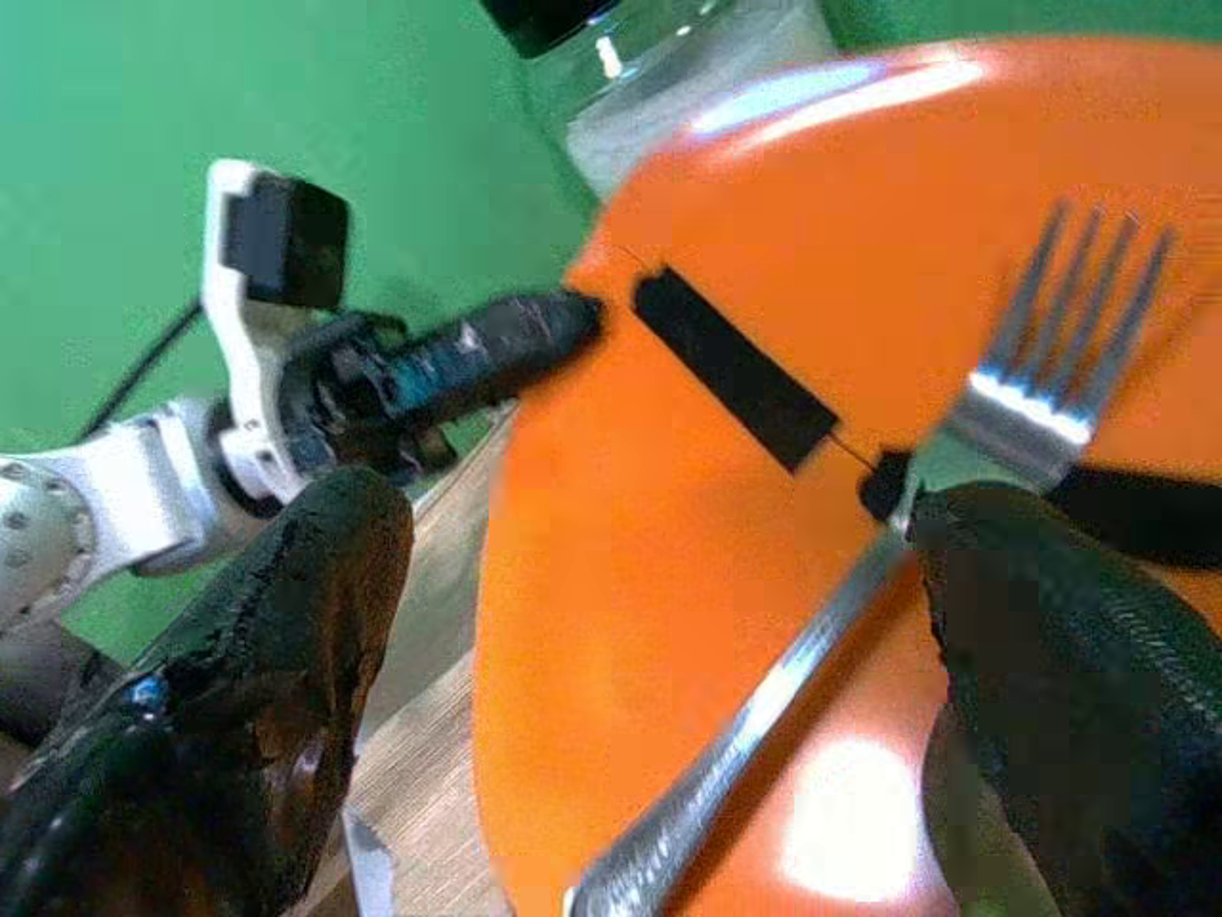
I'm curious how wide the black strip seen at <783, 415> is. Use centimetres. About 1.7 cm.
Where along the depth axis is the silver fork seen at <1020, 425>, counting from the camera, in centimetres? About 14.9 cm from the camera.
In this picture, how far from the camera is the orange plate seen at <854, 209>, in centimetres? The depth is 19.7 cm.
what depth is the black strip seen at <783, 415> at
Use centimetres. About 20.0 cm from the camera.
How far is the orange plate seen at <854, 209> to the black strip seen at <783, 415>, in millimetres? Straight line: 55 mm.
